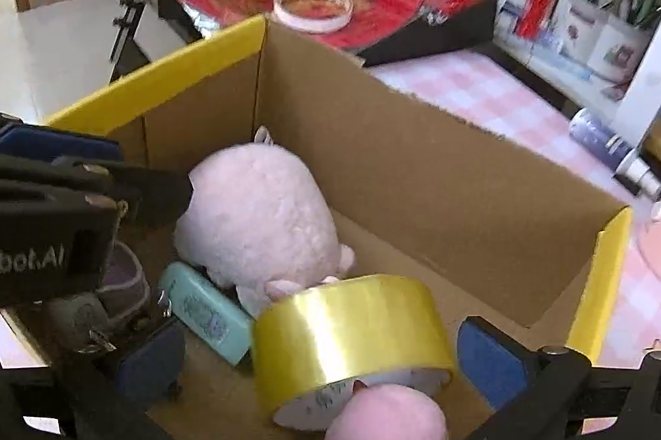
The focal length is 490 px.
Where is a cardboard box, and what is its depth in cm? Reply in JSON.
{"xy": [441, 171], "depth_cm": 26.6}
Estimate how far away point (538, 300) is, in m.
0.27
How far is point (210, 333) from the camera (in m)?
0.25
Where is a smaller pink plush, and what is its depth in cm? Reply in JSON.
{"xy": [383, 428], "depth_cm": 15.7}
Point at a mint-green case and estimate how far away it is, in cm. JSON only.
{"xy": [205, 313], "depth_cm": 25.0}
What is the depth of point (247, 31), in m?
0.28
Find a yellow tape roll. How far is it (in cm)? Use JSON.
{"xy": [350, 340], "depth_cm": 18.6}
